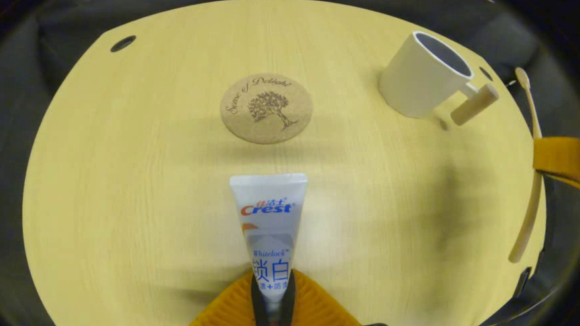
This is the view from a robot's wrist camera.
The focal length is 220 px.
Operator: Identify whichever of the white toothpaste tube at column 268, row 218 and the white cup at column 421, row 76 lies farther from the camera.
Robot: white cup
Operator: Estimate how far from the lens the round cork coaster at column 266, row 108 is. Use inches.
Robot: 9.1
Operator: How far is the white cup at column 421, row 76 away from the white toothpaste tube at column 268, row 218 (inches)?
Robot: 8.8
Operator: How far from the camera would you say pixel column 401, row 173 is (inches)?
Robot: 8.8
Operator: What's the spatial distance between the round cork coaster at column 266, row 108 and pixel column 410, row 72 (inches)?
Robot: 6.8
Operator: Report the point-to-point distance between pixel column 401, row 173 and pixel column 112, row 185. Use inches.
Robot: 13.0
Operator: Is pixel column 319, row 112 less than 4 in from the camera? (yes/no)
Robot: No
Operator: For this image, determine the depth of pixel column 325, row 260. Use inches.
Robot: 7.1
